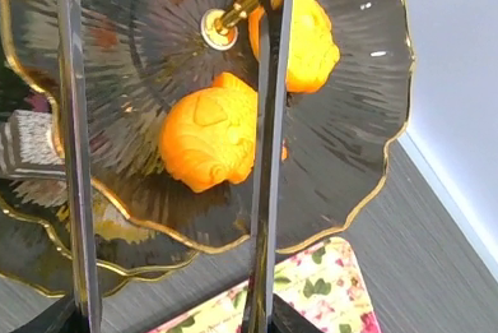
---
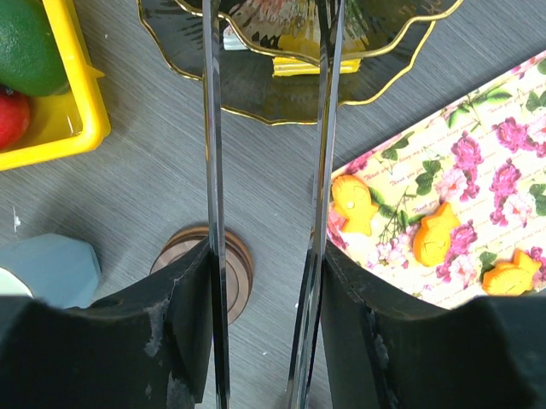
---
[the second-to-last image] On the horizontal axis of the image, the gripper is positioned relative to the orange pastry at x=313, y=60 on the left.
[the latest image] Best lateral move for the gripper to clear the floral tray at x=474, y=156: left.
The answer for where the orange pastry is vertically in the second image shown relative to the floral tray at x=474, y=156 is down.
